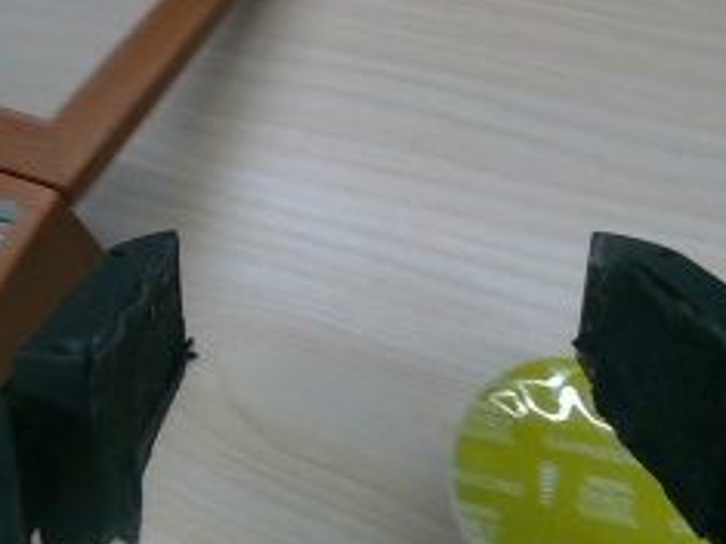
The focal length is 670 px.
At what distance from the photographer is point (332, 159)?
0.739 feet

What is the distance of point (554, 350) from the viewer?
7.67 inches

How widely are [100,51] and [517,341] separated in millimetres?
187

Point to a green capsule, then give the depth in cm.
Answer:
(566, 496), 14.2 cm

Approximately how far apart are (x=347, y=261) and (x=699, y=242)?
106 mm

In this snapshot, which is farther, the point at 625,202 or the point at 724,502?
the point at 625,202

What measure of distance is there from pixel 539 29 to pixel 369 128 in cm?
7.6

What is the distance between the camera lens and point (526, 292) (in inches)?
7.98

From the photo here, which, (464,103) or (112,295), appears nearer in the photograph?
(112,295)

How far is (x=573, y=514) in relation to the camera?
14.1 centimetres

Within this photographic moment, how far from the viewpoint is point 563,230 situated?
0.211 meters

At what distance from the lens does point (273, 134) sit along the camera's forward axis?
231mm

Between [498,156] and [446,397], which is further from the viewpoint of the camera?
[498,156]

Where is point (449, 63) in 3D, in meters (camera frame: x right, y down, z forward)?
(0.031, -0.076, 0.241)

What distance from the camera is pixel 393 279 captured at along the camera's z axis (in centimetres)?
20.6

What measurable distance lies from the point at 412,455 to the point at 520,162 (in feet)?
0.332

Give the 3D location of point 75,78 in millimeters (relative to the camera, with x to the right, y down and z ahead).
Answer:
(-108, -73, 243)

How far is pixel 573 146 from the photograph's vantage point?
22.4 centimetres
